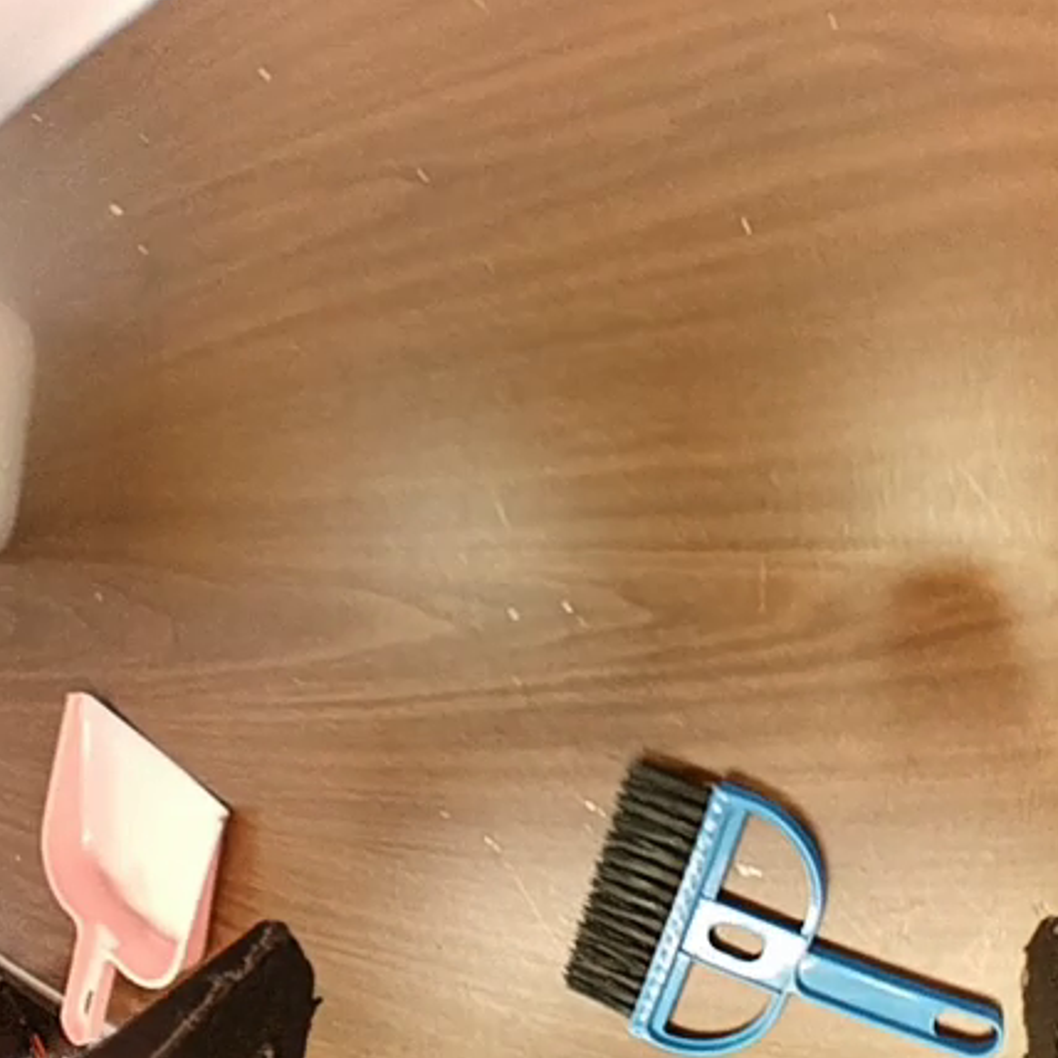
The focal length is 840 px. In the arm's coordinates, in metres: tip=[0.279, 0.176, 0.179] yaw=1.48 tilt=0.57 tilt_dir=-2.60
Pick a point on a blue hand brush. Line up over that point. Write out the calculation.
Blue hand brush: pixel (705, 928)
Spot straight below the gripper: (867, 726)
Gap right in the image ≈ -0.053 m
Gap up in the image ≈ -0.075 m
Image right, in the arm's axes = (cos(yaw), sin(yaw)) = (cos(1.48), sin(1.48)) = (0.091, 0.996)
Image up, in the arm's axes = (-sin(yaw), cos(yaw)) = (-0.996, 0.091)
Move = gap right × image right + gap up × image up = -0.053 × (0.091, 0.996) + (-0.075) × (-0.996, 0.091) = (0.070, -0.060) m
Goal = tip + move = (0.279, 0.176) + (0.070, -0.060) = (0.349, 0.116) m
Length of the move = √(0.070² + (-0.060)²) = 0.092 m
Lined up to begin with (within 0.02 m)? 0.092 ≥ 0.02, so no
